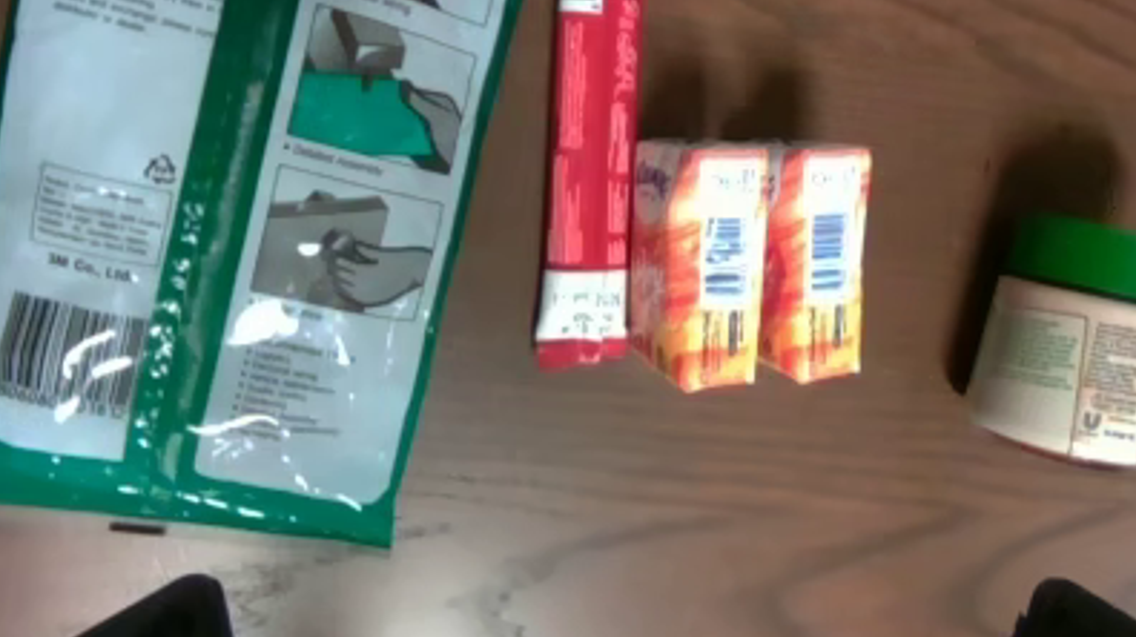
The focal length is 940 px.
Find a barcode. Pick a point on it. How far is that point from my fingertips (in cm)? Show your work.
Where the fingertips would meet: pixel (605, 629), depth ≈ 9.5 cm
Barcode: pixel (70, 354), depth ≈ 26.6 cm
Ahead = object depth - fingertip depth = 26.6 - 9.5 = 17.1 cm
Right of the fingertips ≈ -15.5 cm
Down from the fingertips ≈ -1.8 cm
Distance = √(ahead² + right² + down²) = √(17.1² + (-15.5)² + (-1.8)²) = 23.1 cm
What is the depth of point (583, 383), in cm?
33.2
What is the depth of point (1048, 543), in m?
0.41
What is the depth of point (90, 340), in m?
0.27
